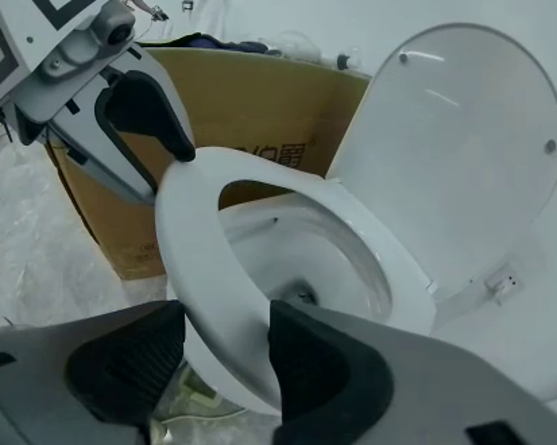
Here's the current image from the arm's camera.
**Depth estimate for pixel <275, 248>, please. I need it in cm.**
Around 49.3 cm.

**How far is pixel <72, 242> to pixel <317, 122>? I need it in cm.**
Around 96.2 cm.

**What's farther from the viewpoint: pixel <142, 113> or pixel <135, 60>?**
Pixel <142, 113>.

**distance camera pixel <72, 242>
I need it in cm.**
Around 54.3 cm.

